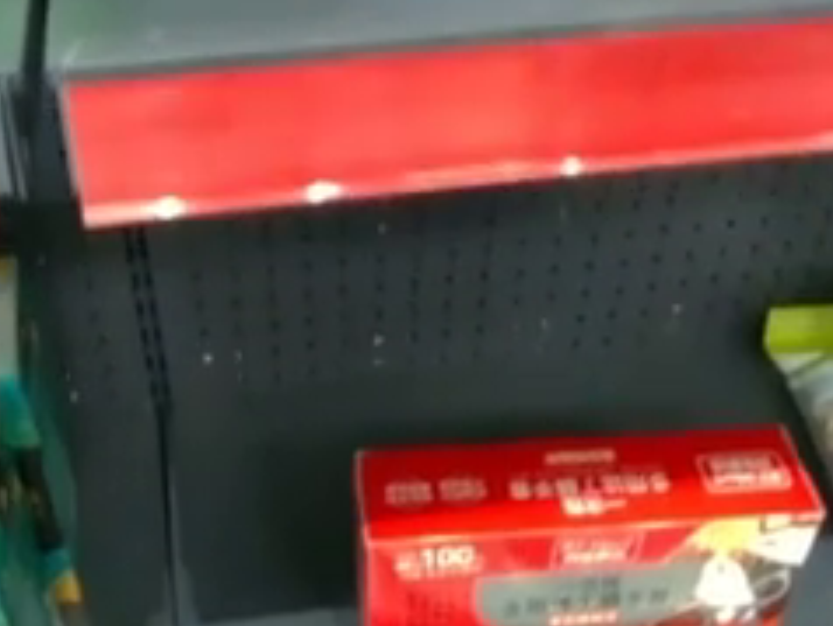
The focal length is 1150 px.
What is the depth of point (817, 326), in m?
0.817
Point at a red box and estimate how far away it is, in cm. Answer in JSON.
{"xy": [579, 550], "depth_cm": 59.0}
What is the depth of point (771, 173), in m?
0.759
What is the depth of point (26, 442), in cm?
59.9
